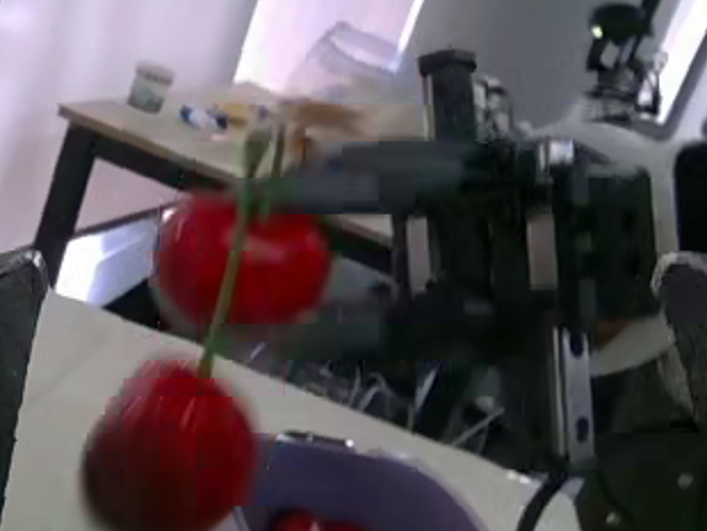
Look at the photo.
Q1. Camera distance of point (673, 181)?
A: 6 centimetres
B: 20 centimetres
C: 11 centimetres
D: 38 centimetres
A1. B: 20 centimetres

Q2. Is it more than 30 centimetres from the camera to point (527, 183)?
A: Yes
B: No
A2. B: No

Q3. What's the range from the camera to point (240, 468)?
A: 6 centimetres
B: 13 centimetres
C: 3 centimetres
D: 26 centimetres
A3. B: 13 centimetres

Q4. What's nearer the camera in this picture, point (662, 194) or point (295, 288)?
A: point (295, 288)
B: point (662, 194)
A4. A: point (295, 288)

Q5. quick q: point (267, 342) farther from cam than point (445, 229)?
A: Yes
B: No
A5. B: No

